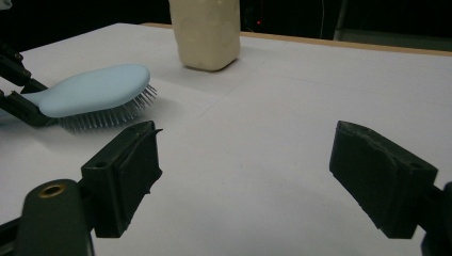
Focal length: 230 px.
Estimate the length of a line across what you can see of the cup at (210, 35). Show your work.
Actual size ≈ 9.4 cm
Edges: (175, 35), (239, 35)
Size in pixels = 239 - 175 = 64 px
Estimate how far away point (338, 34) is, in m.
1.50
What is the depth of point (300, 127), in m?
0.23
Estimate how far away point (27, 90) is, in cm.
25.8
